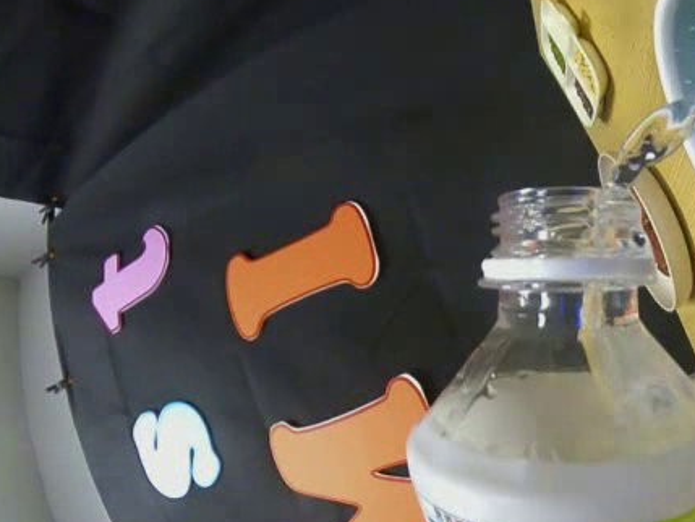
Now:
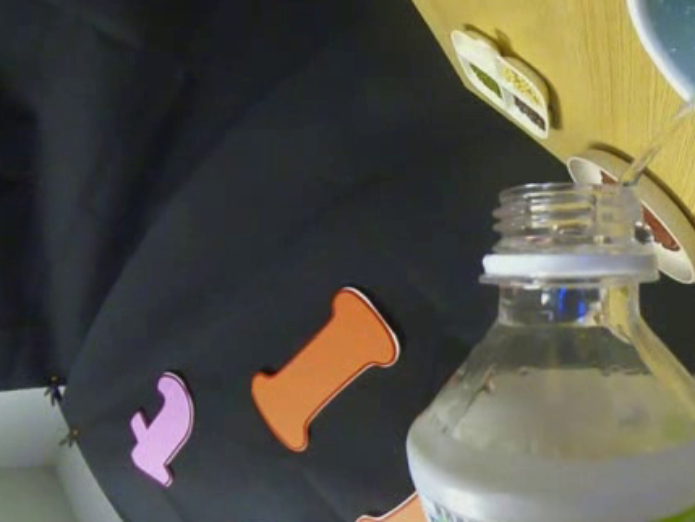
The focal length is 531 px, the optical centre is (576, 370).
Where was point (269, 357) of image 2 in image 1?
[255, 243]
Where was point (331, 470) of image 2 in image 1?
[269, 368]
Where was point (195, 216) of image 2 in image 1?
[245, 90]
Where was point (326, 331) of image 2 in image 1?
[317, 236]
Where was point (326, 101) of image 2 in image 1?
[415, 21]
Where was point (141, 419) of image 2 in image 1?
[116, 261]
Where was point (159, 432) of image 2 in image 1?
[127, 278]
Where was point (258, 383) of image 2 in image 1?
[235, 263]
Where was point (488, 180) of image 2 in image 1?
[519, 152]
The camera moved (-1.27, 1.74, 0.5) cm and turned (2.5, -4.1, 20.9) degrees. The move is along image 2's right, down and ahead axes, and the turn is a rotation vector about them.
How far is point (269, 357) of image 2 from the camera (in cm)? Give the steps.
In image 1: (255, 243)
Lens distortion: too large to triangulate
Depth ~ 80.2 cm
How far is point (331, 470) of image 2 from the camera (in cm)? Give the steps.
In image 1: (269, 368)
Lens distortion: too large to triangulate
Depth ~ 78.6 cm
